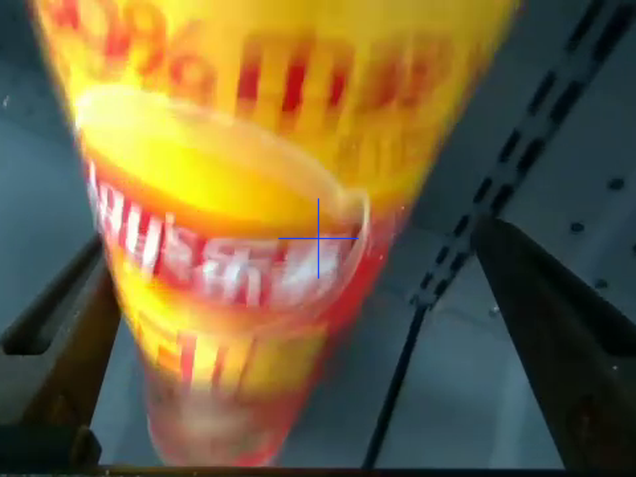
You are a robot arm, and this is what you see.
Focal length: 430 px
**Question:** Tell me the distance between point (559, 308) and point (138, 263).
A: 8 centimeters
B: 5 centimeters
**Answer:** A

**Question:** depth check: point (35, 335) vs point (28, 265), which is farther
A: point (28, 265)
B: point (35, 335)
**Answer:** A

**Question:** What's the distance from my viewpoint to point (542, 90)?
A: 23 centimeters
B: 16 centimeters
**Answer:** B

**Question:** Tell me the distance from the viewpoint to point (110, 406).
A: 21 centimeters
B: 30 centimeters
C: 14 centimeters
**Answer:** A

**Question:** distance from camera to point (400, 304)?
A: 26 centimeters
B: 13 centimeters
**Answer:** A

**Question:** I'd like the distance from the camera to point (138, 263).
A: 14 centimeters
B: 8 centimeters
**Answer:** B

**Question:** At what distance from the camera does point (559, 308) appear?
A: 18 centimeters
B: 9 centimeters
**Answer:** B

